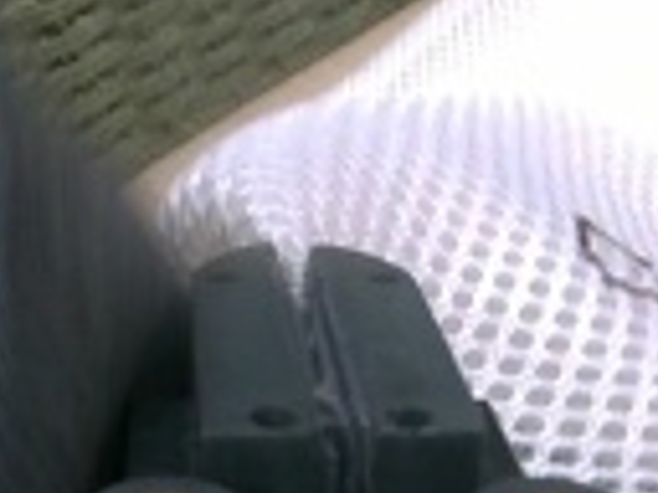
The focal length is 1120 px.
What's the distance from my viewpoint to the spot at pixel (254, 469)? -> ~7.7 cm
does the spot at pixel (264, 423) sit further than 4 cm away from the lens
Answer yes or no. -> yes
Could you work out the distance between the spot at pixel (552, 43) and the spot at pixel (100, 459)? -> ~29.9 cm
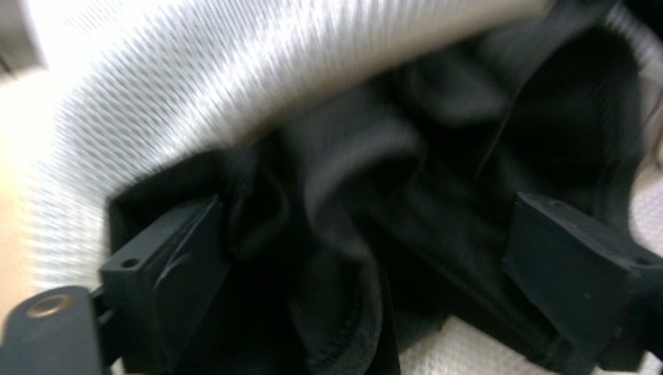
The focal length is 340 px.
What's the distance from my viewpoint to the spot at pixel (17, 152)? -> ~24.3 cm
does the spot at pixel (35, 113) sit further than 60 cm away from the lens
Answer yes or no. -> no
Could you work out the distance between the spot at pixel (17, 152) and the spot at pixel (35, 113)? -> ~5.6 cm
